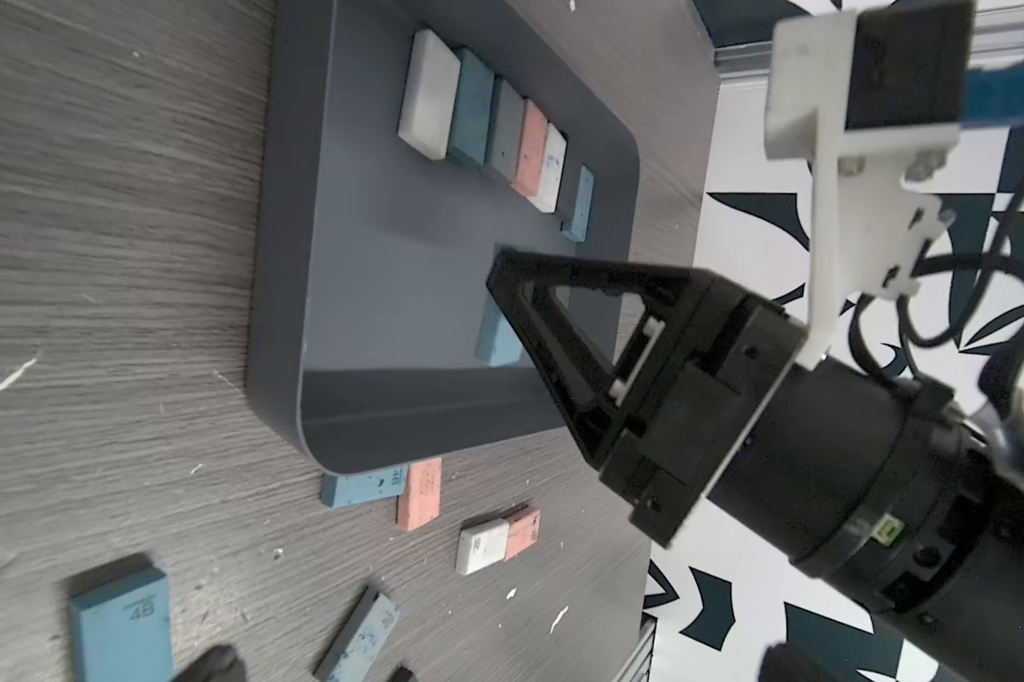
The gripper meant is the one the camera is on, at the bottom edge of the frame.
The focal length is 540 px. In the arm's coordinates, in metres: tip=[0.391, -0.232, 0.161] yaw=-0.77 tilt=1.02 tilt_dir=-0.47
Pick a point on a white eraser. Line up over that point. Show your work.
White eraser: pixel (432, 62)
Going straight down, the gripper lands at: (119, 491)
Offset right in the image ≈ 0.137 m
Offset up in the image ≈ 0.146 m
Image right, in the arm's axes = (cos(yaw), sin(yaw)) = (cos(-0.77), sin(-0.77)) = (0.718, -0.696)
Image up, in the arm's axes = (-sin(yaw), cos(yaw)) = (0.696, 0.718)
Move = offset right · image right + offset up · image up = 0.137 · (0.718, -0.696) + 0.146 · (0.696, 0.718) = (0.200, 0.009) m
Goal = tip + move = (0.391, -0.232) + (0.200, 0.009) = (0.591, -0.223) m
Distance to move = √(0.200² + 0.009²) = 0.200 m
Lined up already (within 0.02 m)? 0.200 ≥ 0.02, so no
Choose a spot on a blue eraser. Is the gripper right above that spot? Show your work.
Blue eraser: pixel (118, 618)
Going straight down, the gripper lands at: (119, 491)
Offset right in the image ≈ -0.008 m
Offset up in the image ≈ -0.035 m
Image right, in the arm's axes = (cos(yaw), sin(yaw)) = (cos(-0.77), sin(-0.77)) = (0.718, -0.696)
Image up, in the arm's axes = (-sin(yaw), cos(yaw)) = (0.696, 0.718)
Move = offset right · image right + offset up · image up = -0.008 · (0.718, -0.696) + (-0.035) · (0.696, 0.718) = (-0.030, -0.020) m
Goal = tip + move = (0.391, -0.232) + (-0.030, -0.020) = (0.361, -0.252) m
Distance to move = √((-0.030)² + (-0.020)²) = 0.036 m
Lined up (within 0.02 m)? 0.036 ≥ 0.02, so no
